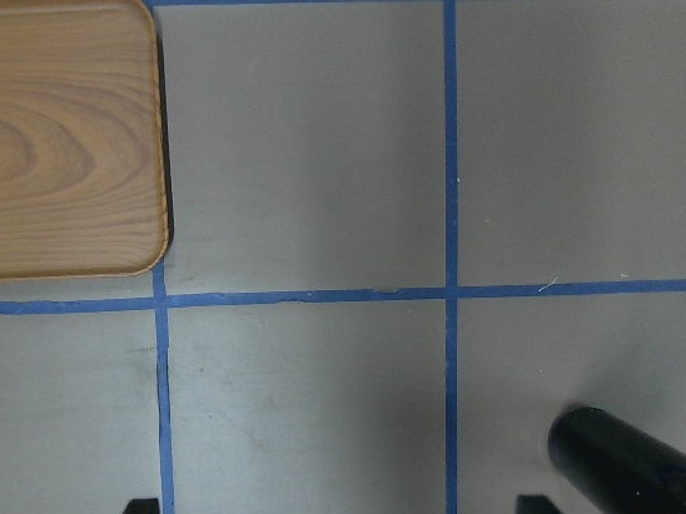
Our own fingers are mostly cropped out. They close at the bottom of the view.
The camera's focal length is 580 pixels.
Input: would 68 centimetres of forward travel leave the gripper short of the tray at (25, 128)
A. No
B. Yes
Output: A.
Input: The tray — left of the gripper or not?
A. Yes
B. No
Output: A.
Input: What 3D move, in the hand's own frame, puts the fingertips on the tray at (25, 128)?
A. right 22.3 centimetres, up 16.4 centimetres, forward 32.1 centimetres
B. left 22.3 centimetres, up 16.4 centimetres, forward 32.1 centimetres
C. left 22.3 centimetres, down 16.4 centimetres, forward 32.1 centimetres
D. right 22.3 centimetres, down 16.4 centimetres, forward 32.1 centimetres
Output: B.
